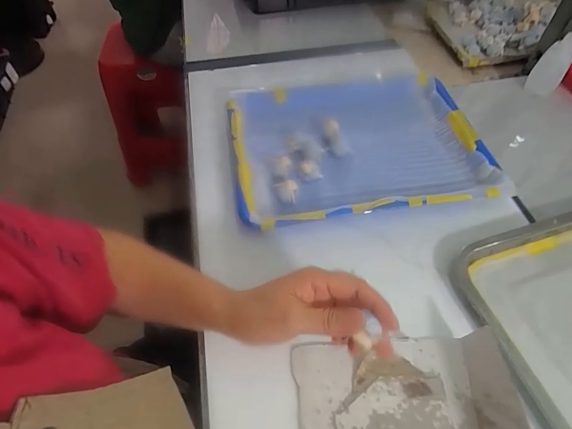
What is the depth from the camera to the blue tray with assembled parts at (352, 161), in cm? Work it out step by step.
Opposite edges: (238, 217), (509, 179)
Physical size parallel to the image plane ≈ 37.8 cm
Size in pixels = √((509 - 238)² + (217 - 179)²) = 274 px
Focal length ≈ 360 px
Depth = focal length · physical size / size in pixels = 360 · 37.8 / 274 = 49.7 cm
